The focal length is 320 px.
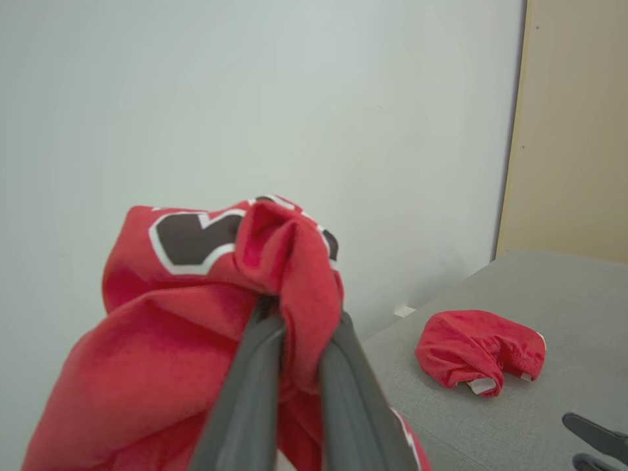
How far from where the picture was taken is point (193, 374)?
9.1cm

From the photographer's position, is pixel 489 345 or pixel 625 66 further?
pixel 625 66

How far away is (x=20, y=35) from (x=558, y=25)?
5.667 feet

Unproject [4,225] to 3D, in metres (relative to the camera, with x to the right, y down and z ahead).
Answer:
(-0.441, -0.016, 0.409)

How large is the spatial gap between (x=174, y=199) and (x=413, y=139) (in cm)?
76.0

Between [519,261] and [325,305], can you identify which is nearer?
[325,305]

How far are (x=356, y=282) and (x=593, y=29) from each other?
4.357 feet

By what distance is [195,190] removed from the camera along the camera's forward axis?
0.59 m

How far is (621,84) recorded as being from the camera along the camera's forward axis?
120.9cm

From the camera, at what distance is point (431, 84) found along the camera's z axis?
103.9 centimetres

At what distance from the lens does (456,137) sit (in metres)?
1.20

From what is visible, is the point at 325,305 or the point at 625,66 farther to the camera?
the point at 625,66

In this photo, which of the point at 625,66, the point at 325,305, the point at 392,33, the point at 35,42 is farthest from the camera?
the point at 625,66

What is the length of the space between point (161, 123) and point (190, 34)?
0.16 meters

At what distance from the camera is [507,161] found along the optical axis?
1539 mm

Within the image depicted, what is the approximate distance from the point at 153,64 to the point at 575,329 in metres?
0.94

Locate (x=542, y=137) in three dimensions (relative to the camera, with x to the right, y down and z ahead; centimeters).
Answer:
(97.9, -42.2, 142.0)

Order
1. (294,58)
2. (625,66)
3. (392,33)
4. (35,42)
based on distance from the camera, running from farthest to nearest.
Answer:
(625,66), (392,33), (294,58), (35,42)

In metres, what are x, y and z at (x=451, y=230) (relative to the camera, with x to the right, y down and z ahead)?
(0.546, -0.018, 1.308)

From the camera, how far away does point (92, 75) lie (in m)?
0.46

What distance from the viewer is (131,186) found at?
0.52m

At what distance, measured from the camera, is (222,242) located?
0.09 m

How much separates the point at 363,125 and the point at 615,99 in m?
1.09
